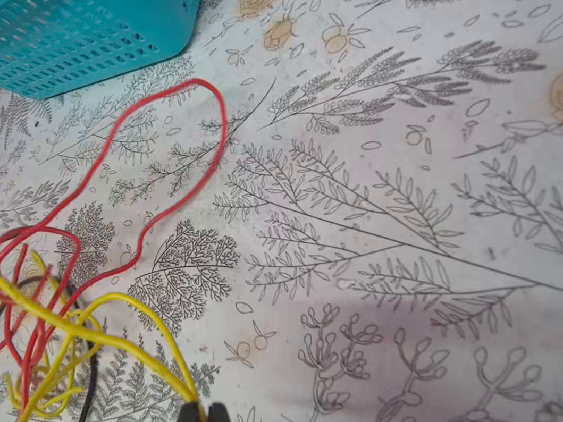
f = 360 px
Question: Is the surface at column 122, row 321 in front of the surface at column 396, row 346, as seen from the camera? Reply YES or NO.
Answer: NO

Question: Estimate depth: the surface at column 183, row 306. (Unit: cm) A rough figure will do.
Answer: 18

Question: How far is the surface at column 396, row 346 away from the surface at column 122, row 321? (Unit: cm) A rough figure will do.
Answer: 14

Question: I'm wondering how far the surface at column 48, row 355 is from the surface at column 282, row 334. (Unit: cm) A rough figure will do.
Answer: 16

